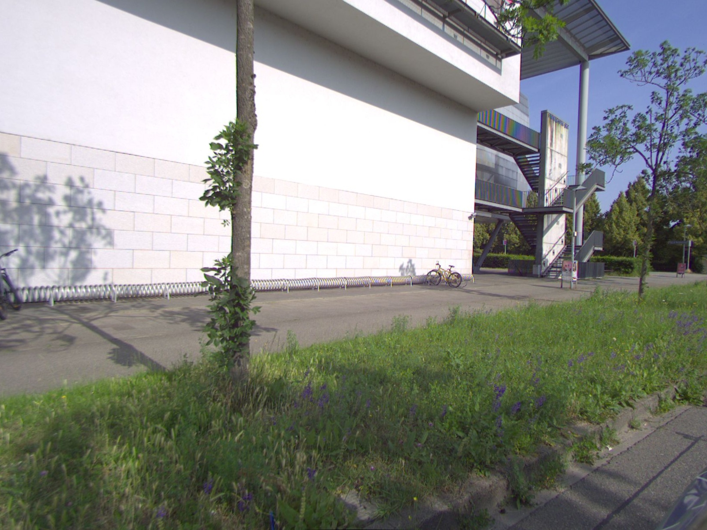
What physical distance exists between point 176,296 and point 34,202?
371 centimetres

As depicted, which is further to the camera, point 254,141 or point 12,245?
point 12,245

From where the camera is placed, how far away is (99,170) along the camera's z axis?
10.5 metres

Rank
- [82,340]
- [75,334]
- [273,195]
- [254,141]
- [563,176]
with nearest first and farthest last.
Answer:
[254,141] < [82,340] < [75,334] < [273,195] < [563,176]

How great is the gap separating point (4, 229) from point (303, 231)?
26.0 feet

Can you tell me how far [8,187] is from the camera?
936 centimetres

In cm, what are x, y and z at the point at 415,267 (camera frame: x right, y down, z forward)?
(269, 11, 1908)

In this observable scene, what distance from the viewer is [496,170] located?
31069mm

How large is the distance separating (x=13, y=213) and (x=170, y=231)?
3.33 meters

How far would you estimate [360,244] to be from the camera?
16.7 metres

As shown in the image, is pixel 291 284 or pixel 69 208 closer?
pixel 69 208

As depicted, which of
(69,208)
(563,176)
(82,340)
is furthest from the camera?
(563,176)

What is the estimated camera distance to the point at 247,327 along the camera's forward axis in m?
7.62

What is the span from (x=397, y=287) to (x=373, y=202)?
3.38 meters

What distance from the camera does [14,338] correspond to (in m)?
6.31

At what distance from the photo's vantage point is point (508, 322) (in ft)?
25.7

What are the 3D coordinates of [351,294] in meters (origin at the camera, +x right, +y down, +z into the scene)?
(-0.07, 0.87, 13.33)

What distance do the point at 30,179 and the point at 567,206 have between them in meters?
25.7

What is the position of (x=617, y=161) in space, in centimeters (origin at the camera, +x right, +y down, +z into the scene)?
(772, -290, 1271)

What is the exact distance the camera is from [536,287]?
19.0 m

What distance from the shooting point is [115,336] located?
21.9 ft

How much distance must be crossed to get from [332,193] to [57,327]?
32.9 ft

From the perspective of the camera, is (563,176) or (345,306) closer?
(345,306)
